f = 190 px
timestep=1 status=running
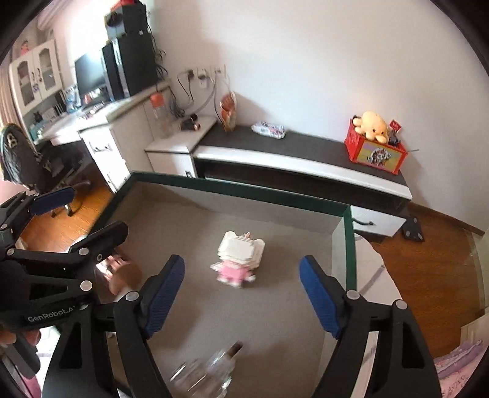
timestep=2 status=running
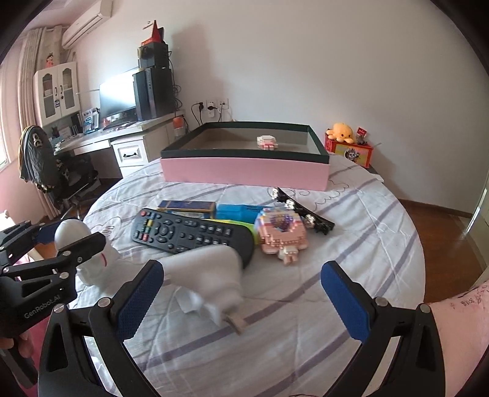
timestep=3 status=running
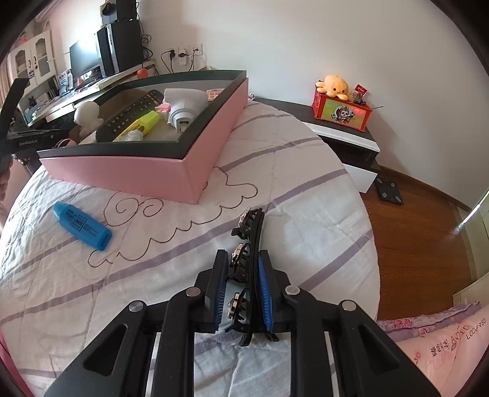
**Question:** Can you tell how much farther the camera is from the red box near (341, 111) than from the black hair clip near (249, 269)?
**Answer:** 73.7 centimeters

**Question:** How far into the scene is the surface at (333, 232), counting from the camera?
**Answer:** 13.4 centimeters

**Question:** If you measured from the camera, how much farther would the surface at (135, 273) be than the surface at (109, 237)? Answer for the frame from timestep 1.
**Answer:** 6.6 centimeters

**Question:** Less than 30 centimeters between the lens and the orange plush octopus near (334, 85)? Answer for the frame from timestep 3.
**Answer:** no

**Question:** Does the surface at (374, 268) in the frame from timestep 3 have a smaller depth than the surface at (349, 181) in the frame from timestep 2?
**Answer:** yes

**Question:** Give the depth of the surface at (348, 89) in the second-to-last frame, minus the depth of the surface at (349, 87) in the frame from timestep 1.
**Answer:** 27.2 centimeters

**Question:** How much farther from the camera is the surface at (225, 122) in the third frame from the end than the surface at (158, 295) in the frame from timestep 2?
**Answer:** 84.8 centimeters

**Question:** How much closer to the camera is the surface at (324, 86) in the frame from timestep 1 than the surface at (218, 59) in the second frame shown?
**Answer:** 27.2 centimeters

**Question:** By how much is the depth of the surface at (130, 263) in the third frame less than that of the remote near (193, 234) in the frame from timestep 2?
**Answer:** 6.7 centimeters

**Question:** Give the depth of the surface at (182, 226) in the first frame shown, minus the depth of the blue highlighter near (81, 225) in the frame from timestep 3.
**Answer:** 11.0 centimeters

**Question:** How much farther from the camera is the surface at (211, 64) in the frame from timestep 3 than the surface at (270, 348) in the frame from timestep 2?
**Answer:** 83.9 centimeters

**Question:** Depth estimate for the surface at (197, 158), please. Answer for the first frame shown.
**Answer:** 91.1 centimeters

